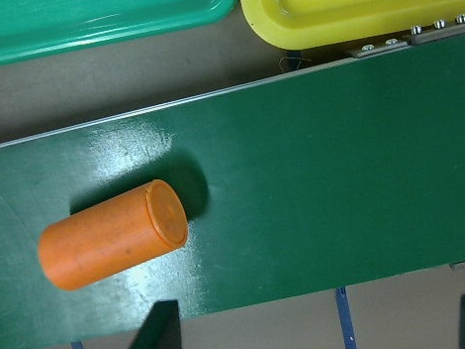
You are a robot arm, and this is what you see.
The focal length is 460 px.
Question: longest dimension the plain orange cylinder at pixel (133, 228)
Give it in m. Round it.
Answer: Estimated 0.09m.

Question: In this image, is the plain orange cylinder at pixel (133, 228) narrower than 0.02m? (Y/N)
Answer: N.

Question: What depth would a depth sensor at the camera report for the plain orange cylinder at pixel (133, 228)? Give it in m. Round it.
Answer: 0.28m or so.

